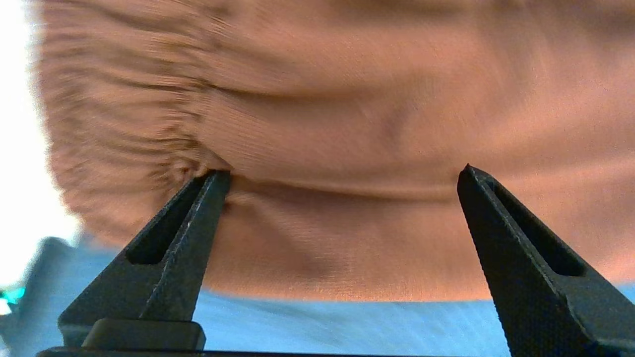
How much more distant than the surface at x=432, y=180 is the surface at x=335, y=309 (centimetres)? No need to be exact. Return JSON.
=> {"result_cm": 2}
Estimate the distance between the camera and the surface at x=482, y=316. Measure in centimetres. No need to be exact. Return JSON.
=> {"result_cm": 19}
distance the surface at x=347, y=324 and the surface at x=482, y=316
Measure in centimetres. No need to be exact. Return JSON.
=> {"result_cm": 8}
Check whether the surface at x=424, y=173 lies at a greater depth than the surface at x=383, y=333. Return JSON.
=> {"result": false}
